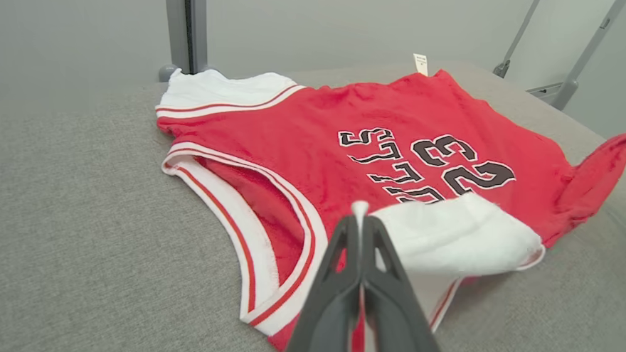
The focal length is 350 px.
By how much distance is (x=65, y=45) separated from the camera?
1.940 ft

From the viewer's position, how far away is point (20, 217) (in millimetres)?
229

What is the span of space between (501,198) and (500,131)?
0.129m

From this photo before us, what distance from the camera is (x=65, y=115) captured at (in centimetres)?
33.0

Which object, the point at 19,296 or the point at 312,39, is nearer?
the point at 19,296

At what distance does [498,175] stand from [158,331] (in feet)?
1.023

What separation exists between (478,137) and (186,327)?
34.4cm

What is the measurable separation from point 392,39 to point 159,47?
0.516 metres

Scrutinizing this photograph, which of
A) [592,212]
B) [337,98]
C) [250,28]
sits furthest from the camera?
[250,28]

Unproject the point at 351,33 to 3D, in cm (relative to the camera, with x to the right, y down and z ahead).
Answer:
(8.9, -32.3, 80.1)

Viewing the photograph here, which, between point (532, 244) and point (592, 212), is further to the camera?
point (592, 212)

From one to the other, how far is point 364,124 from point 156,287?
244mm

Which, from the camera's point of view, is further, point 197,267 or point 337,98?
point 337,98

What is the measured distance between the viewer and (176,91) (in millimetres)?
362

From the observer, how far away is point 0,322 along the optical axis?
179mm

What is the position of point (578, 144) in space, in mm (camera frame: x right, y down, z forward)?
(424, -54, 499)

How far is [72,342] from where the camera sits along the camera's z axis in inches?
6.96

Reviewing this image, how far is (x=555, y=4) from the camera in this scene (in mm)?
1020

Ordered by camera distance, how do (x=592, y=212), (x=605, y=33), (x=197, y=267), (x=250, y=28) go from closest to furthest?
1. (x=197, y=267)
2. (x=592, y=212)
3. (x=250, y=28)
4. (x=605, y=33)

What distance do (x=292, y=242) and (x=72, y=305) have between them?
12.1 centimetres

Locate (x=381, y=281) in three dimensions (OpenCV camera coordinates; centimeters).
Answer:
(1.5, 2.4, 7.6)

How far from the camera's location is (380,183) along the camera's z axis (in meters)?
0.291

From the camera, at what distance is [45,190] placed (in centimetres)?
25.0
